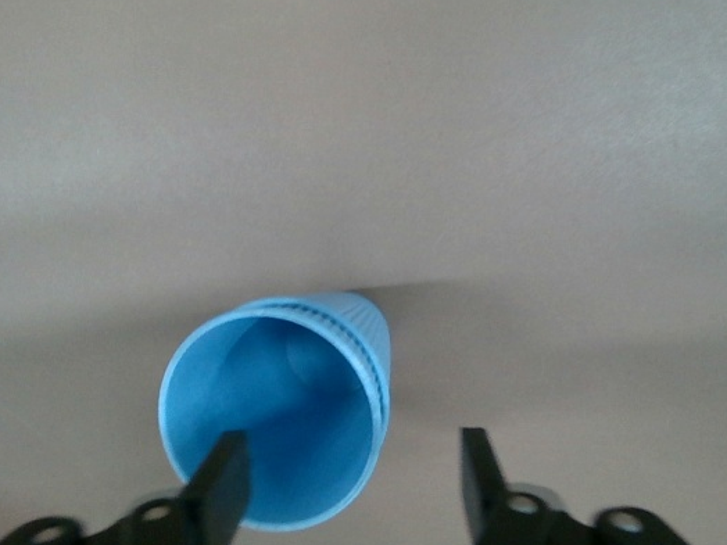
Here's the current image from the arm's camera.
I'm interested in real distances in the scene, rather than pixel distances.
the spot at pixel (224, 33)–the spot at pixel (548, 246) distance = 8.6 inches
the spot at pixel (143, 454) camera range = 13.5 inches
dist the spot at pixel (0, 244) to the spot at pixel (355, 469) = 11.0 inches
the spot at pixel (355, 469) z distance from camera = 8.0 inches
